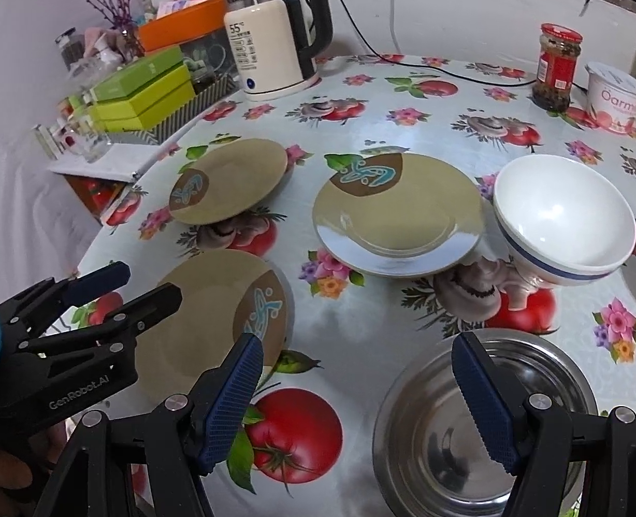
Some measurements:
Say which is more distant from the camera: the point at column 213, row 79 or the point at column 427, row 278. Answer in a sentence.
In this photo, of the point at column 213, row 79 and the point at column 427, row 278, the more distant one is the point at column 213, row 79.
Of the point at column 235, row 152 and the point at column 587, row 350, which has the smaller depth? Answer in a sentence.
In the depth comparison of the point at column 235, row 152 and the point at column 587, row 350, the closer one is the point at column 587, row 350.
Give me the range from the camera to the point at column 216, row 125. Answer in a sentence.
The point at column 216, row 125 sits 49.0 cm from the camera.
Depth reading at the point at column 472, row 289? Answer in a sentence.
The z-distance from the camera to the point at column 472, row 289 is 22.0 cm.
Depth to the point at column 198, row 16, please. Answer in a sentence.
The distance between the camera and the point at column 198, row 16 comes out to 49.3 cm.
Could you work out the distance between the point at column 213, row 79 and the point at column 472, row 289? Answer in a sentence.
Going straight from the point at column 213, row 79 to the point at column 472, row 289 covers 65.9 cm.
